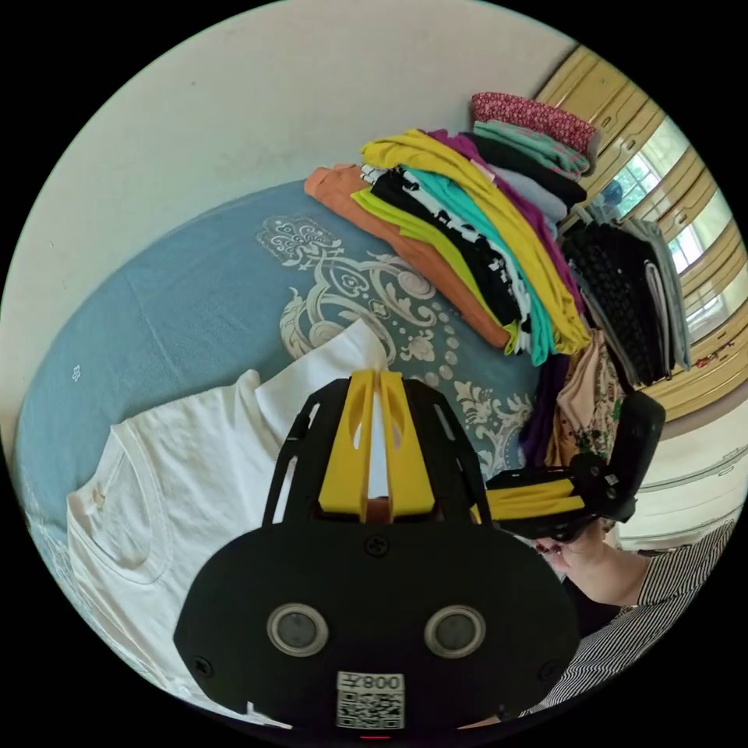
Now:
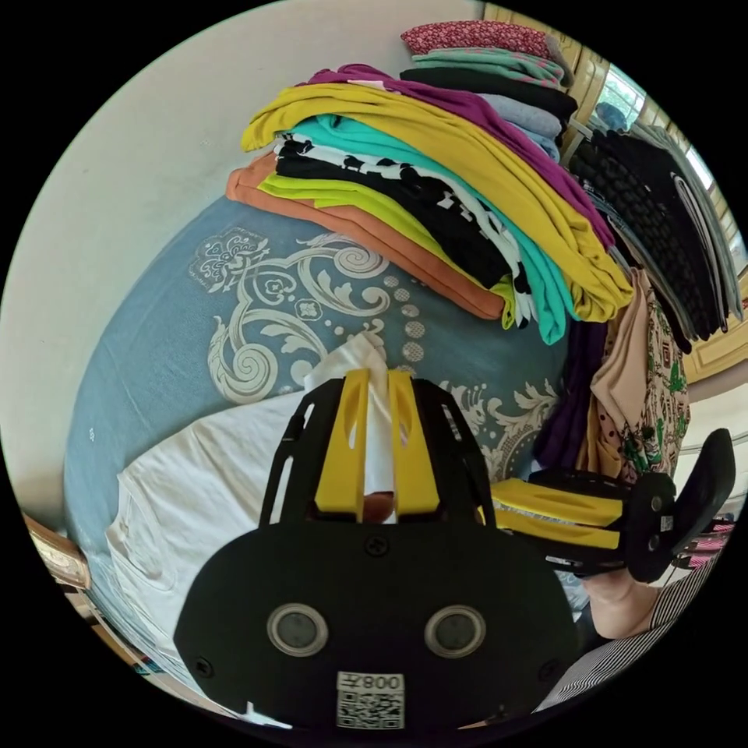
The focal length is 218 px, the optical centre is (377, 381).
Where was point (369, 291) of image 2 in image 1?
[422, 309]
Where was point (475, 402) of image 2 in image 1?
[486, 400]
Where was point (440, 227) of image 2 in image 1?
[487, 282]
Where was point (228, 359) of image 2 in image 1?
[304, 328]
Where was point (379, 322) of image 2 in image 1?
[430, 332]
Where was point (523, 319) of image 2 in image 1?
[520, 349]
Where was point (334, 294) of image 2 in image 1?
[398, 303]
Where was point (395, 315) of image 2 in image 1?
[440, 330]
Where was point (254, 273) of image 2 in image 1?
[330, 264]
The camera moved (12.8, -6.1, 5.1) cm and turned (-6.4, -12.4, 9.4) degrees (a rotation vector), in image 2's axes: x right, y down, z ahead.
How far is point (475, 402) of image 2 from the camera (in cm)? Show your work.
In image 1: (486, 400)
Lens distortion: too large to triangulate
Estimated depth ≈ 21.9 cm
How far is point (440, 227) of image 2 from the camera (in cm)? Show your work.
In image 1: (487, 282)
Lens distortion: too large to triangulate
Estimated depth ≈ 17.6 cm
